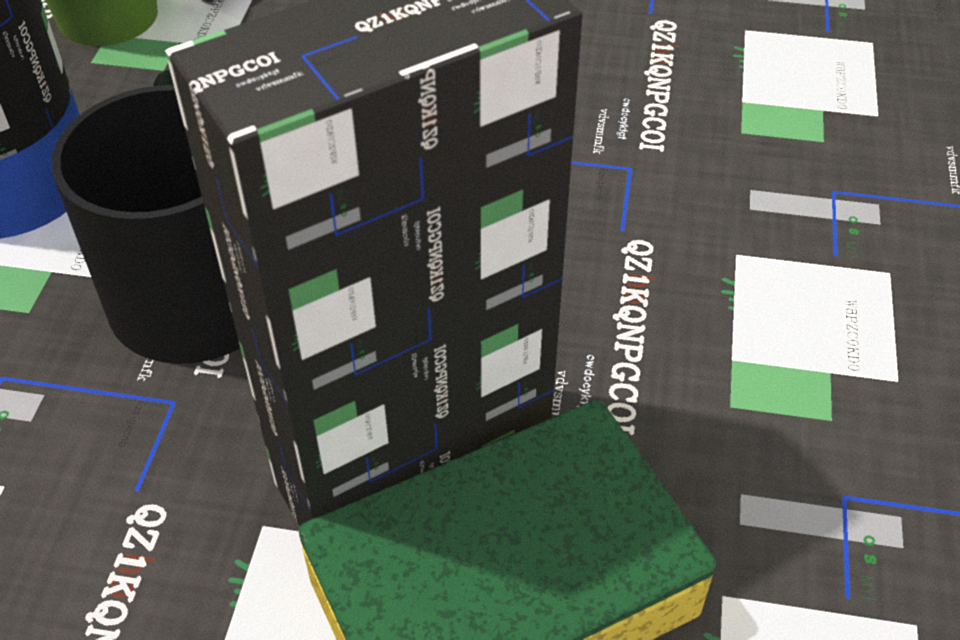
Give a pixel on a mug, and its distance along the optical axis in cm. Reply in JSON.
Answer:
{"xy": [145, 251], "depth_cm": 39.5}

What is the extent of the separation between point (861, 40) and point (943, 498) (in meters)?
0.262

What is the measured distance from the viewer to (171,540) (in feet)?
1.290

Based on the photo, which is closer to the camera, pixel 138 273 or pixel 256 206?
pixel 256 206

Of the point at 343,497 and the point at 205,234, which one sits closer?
the point at 343,497

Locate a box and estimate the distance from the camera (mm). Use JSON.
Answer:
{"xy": [387, 225], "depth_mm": 290}

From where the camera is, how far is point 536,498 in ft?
1.197

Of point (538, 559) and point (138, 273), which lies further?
point (138, 273)

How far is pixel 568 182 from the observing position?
317 millimetres

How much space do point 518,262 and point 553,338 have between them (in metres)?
0.045

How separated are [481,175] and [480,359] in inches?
2.94

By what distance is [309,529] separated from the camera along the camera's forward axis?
0.358 m

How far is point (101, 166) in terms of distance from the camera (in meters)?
0.434

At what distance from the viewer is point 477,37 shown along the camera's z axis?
0.882 feet

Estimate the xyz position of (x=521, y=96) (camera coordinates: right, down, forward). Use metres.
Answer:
(0.010, -0.054, 0.284)

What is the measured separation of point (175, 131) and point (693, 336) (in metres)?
0.213

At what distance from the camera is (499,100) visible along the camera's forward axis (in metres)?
0.281

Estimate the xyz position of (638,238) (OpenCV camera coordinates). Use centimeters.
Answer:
(6.6, -3.4, 48.5)

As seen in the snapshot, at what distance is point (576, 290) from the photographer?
0.466 meters
